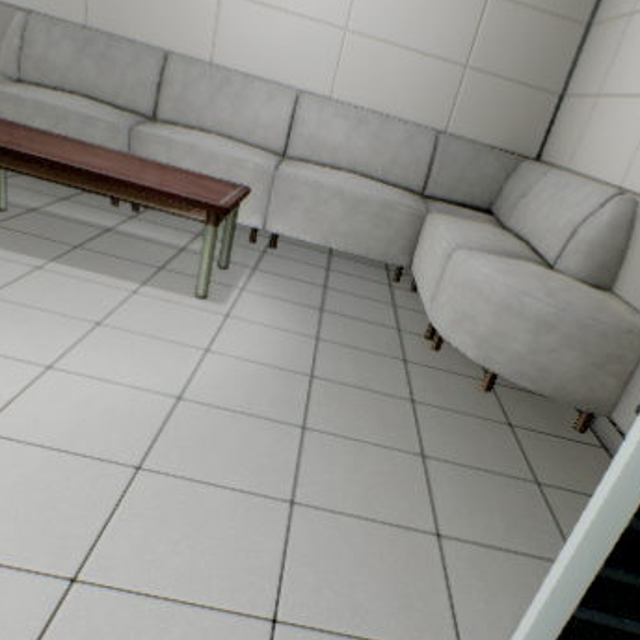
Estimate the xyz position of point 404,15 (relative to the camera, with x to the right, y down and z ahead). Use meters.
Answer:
(0.68, -2.30, 5.08)

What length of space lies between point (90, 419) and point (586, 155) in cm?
379

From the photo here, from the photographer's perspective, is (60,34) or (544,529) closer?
(544,529)

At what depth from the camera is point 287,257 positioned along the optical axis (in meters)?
4.72

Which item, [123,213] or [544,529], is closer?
[544,529]

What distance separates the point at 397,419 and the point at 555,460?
751 mm

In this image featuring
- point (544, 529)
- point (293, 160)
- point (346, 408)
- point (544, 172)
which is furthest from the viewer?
point (293, 160)

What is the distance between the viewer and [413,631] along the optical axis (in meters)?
1.46

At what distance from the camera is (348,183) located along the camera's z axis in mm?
4720

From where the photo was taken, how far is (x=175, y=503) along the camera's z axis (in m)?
1.74

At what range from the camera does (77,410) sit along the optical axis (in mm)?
2086

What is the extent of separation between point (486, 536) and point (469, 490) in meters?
0.27

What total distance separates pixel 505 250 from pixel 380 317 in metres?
0.86

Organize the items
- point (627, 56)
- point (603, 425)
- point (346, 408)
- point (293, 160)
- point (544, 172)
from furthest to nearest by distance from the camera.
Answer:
point (293, 160) → point (544, 172) → point (627, 56) → point (603, 425) → point (346, 408)

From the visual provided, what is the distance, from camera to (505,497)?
86.8 inches

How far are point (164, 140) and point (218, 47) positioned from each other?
3.67 feet

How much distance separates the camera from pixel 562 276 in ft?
10.5

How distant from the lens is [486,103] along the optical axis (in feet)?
17.2

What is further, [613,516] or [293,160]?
[293,160]

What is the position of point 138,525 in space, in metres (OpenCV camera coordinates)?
(-0.51, 0.58, 1.61)

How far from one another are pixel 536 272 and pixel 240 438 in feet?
6.06

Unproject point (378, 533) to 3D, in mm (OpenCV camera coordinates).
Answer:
(192, 690, 1824)

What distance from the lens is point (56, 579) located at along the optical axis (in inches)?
54.2
